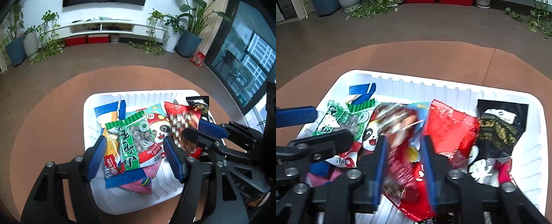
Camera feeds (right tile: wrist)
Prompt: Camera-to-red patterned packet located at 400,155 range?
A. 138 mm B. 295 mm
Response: A. 138 mm

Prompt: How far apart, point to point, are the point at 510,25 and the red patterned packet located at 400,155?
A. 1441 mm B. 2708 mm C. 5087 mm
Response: A. 1441 mm

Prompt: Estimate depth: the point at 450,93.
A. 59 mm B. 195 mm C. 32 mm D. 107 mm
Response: B. 195 mm

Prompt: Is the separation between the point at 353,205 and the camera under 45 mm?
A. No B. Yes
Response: A. No

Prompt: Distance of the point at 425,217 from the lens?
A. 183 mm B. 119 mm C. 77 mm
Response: B. 119 mm

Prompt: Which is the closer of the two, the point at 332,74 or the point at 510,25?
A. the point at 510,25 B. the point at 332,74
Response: B. the point at 332,74

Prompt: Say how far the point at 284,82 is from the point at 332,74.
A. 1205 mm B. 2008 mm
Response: A. 1205 mm

